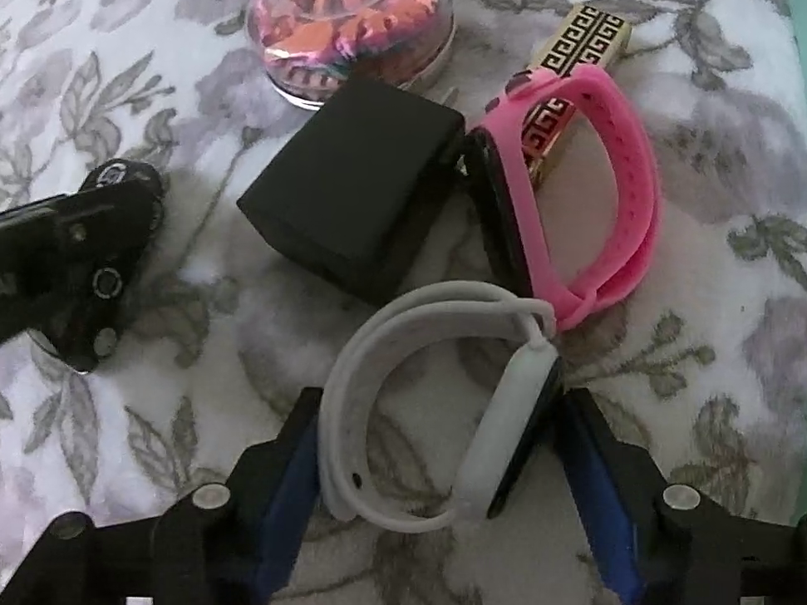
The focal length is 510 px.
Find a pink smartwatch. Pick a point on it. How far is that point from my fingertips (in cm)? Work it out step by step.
Where the fingertips would meet: pixel (443, 405), depth ≈ 12.9 cm
Pink smartwatch: pixel (493, 154), depth ≈ 11.3 cm
Ahead = object depth - fingertip depth = 11.3 - 12.9 = -1.6 cm
Right of the fingertips ≈ 1.1 cm
Down from the fingertips ≈ -6.1 cm
Distance = √(ahead² + right² + down²) = √((-1.6)² + 1.1² + (-6.1)²) = 6.4 cm
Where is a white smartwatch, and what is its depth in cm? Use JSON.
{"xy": [455, 307], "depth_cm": 10.9}
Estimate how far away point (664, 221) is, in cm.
13.6
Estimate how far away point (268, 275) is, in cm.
14.4
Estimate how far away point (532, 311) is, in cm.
10.4
